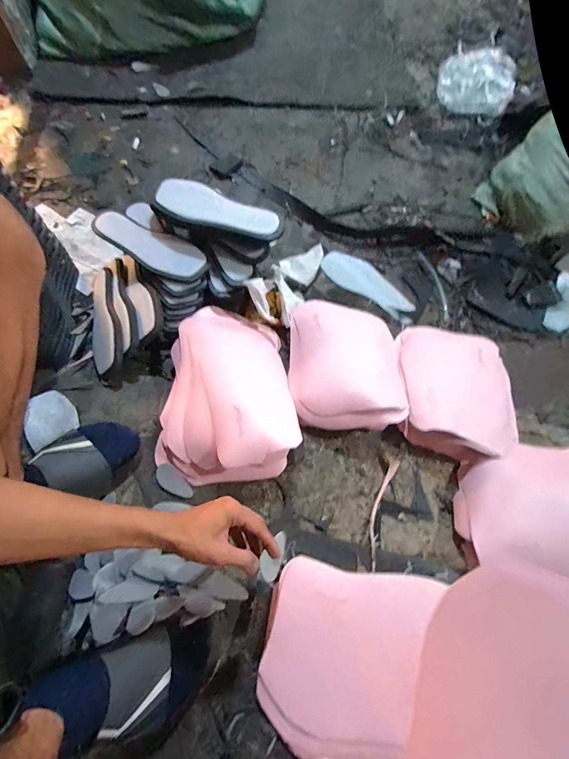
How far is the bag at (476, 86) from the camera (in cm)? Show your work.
Edges: (436, 82), (515, 82)
Real size ≈ 23.9 cm
Size in pixels = 515 - 436 = 79 px
Focal length ≈ 350 px
Depth = focal length × real size / size in pixels = 350 × 23.9 / 79 = 105.9 cm
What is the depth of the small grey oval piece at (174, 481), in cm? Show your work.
Edges: (160, 464), (187, 499)
Real size ≈ 6.9 cm
Size in pixels = √((187 - 160)² + (499 - 464)²) = 44 px
Depth = focal length × real size / size in pixels = 350 × 6.9 / 44 = 54.9 cm
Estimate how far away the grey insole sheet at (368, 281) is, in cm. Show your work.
Edges: (323, 257), (415, 310)
Real size ≈ 24.3 cm
Size in pixels = √((415 - 323)² + (310 - 257)²) = 106 px
Depth = focal length × real size / size in pixels = 350 × 24.3 / 106 = 80.2 cm
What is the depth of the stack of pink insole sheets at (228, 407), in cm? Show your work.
Edges: (216, 306), (216, 484)
Real size ≈ 30.5 cm
Size in pixels = 484 - 306 = 178 px
Depth = focal length × real size / size in pixels = 350 × 30.5 / 178 = 60.0 cm
